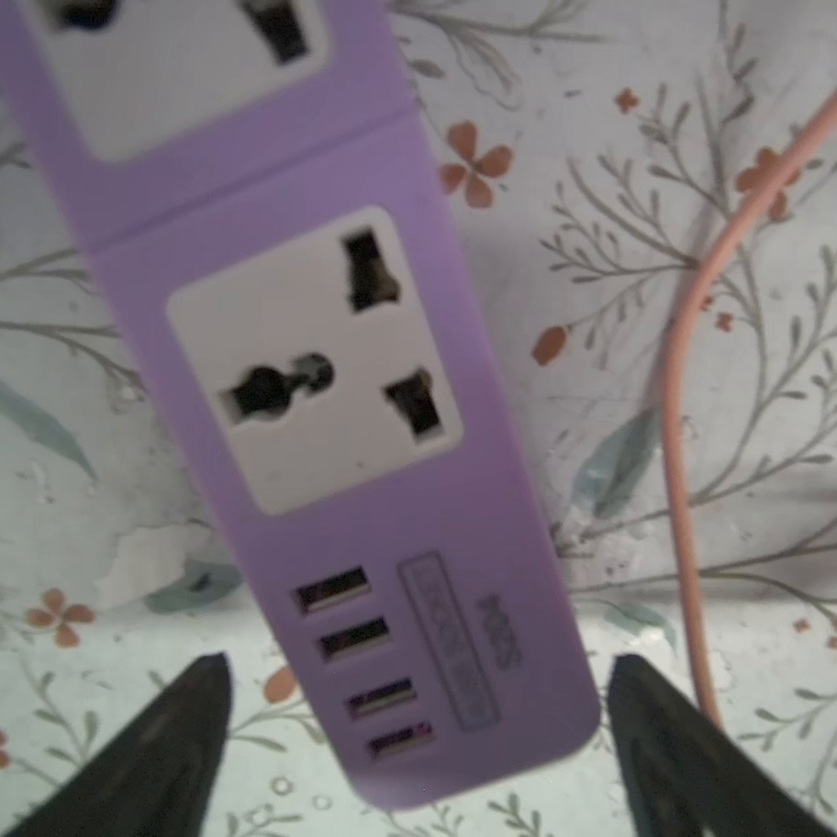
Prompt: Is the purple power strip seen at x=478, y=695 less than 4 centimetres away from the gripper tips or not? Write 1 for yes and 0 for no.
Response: 1

